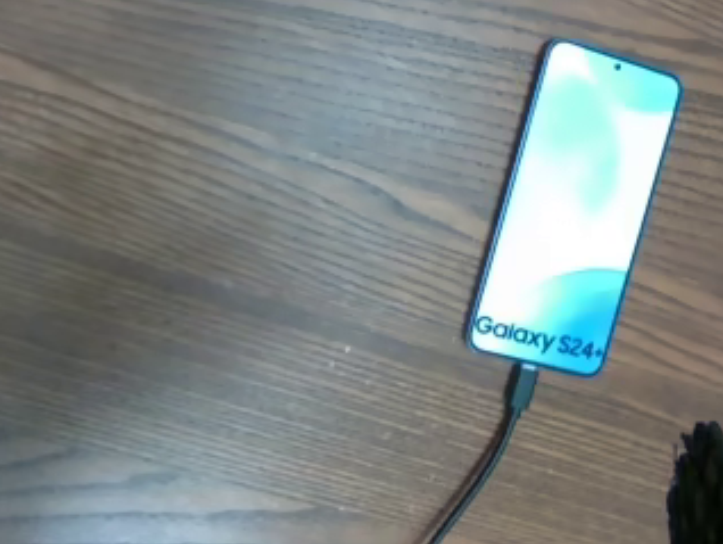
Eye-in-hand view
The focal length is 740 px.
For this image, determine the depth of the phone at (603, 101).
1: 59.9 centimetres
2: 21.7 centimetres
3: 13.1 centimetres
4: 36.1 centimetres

4

